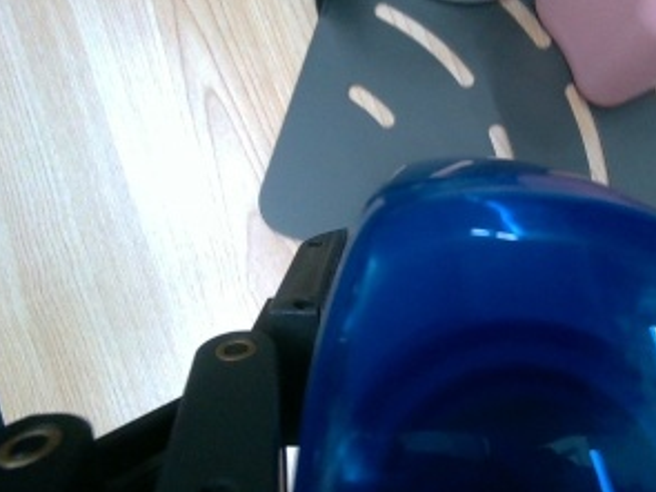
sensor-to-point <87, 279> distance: 22 cm
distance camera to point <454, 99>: 21 cm
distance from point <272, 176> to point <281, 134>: 2 cm
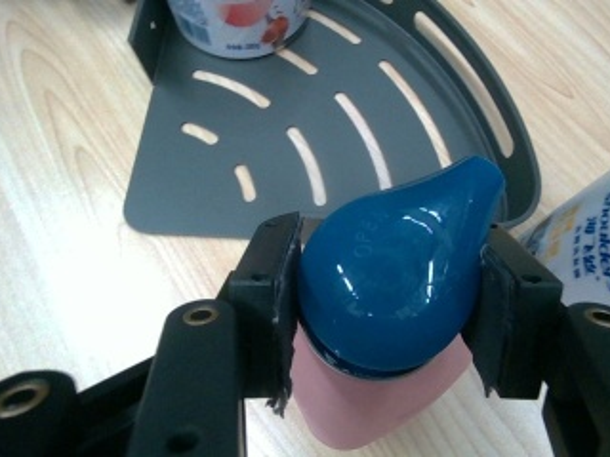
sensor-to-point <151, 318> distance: 22 cm
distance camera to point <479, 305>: 9 cm
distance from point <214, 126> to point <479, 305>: 21 cm
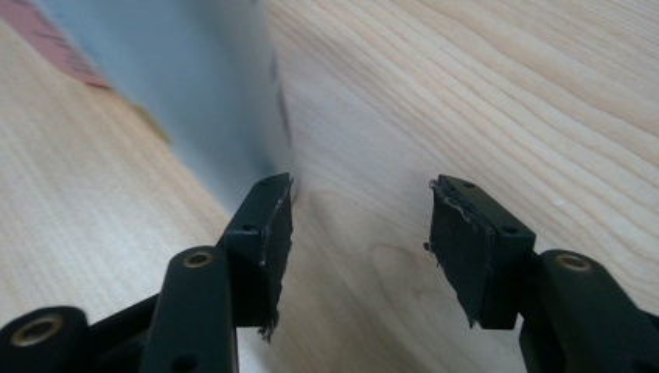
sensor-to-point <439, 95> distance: 15 cm
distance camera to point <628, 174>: 13 cm
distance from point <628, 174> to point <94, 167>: 21 cm
